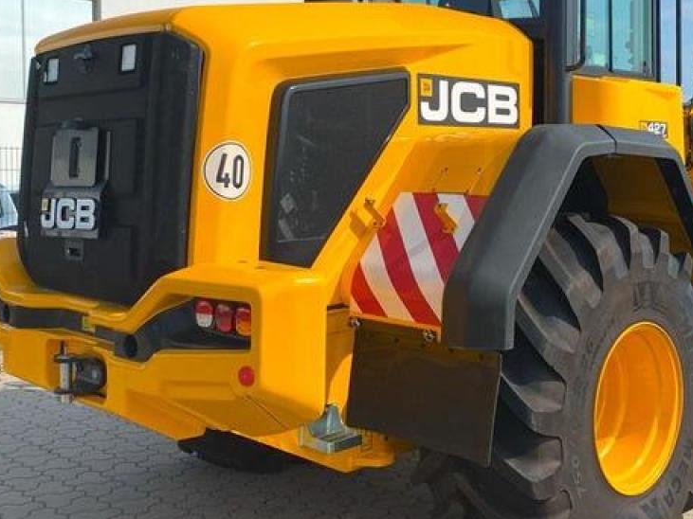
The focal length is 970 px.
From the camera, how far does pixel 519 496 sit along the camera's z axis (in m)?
3.26

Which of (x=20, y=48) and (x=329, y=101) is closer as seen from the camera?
(x=329, y=101)

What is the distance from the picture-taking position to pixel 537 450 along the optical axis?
3.20 metres

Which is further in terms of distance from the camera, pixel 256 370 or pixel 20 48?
pixel 20 48

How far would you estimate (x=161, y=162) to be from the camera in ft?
10.8

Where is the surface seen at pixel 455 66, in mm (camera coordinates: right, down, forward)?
(426, -756, 3745)

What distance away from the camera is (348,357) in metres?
3.35

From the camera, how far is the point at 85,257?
12.1 ft

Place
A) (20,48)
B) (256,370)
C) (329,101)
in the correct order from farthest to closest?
1. (20,48)
2. (329,101)
3. (256,370)

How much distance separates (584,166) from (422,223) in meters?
0.88

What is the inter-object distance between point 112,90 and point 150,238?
2.00ft

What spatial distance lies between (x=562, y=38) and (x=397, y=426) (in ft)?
6.06

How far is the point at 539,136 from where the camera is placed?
128 inches

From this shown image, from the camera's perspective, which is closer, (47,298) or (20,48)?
(47,298)

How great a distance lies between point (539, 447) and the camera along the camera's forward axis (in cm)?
321

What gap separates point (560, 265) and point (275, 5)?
1473 mm

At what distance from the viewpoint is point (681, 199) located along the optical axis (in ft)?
12.9

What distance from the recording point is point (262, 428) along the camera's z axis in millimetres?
3082

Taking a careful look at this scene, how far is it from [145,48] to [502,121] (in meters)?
1.45

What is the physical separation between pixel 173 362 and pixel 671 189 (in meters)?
2.13

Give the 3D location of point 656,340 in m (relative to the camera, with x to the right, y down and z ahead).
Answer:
(1.20, 0.32, 3.68)

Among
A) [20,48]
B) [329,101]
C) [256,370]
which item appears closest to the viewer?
[256,370]

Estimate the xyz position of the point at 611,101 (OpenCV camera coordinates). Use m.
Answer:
(1.17, -0.70, 4.16)
